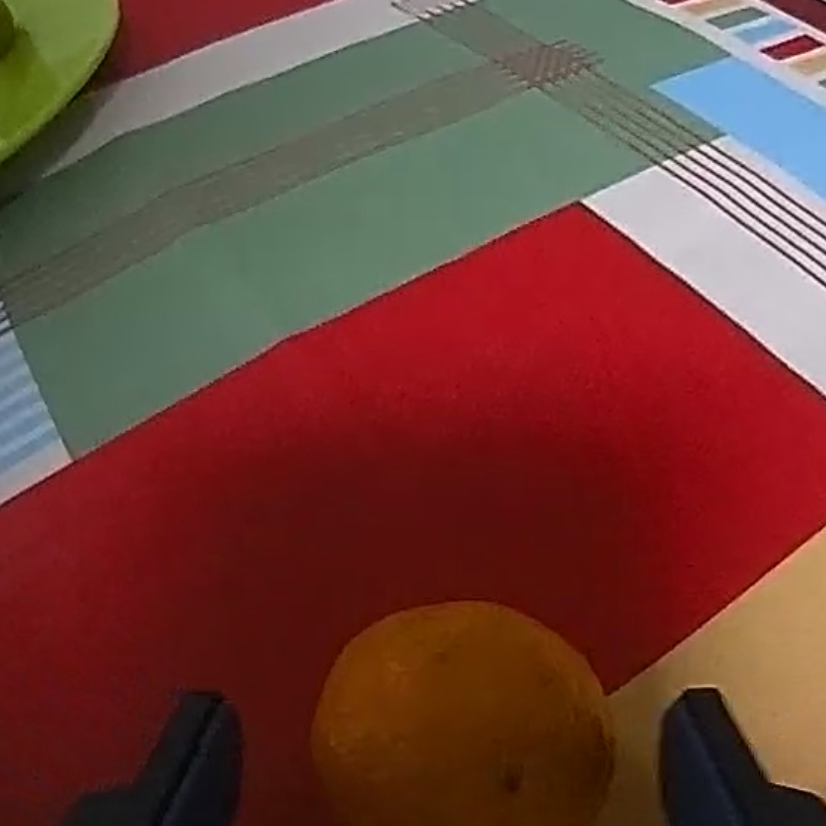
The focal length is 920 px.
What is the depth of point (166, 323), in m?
0.20
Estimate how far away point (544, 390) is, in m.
0.18
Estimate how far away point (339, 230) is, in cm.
21.5
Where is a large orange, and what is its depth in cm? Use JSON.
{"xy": [456, 723], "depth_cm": 10.5}
